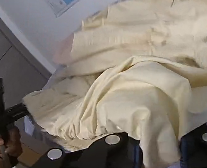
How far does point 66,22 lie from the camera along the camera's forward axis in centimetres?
99.1

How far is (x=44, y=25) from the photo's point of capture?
118.1cm

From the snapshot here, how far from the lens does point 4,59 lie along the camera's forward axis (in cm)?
144.2

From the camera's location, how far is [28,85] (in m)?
1.584

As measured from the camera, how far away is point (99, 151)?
77mm

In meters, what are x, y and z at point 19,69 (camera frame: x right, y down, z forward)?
(-0.730, -0.099, 1.535)

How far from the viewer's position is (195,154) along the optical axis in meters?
0.069

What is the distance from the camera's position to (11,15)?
1.392 m

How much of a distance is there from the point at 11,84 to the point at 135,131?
5.261ft

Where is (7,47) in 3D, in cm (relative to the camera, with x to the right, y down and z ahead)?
(-83.1, -26.8, 146.0)

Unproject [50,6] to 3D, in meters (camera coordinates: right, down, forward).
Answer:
(-0.317, -0.408, 0.978)

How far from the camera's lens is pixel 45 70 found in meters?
1.694

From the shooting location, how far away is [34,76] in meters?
1.628
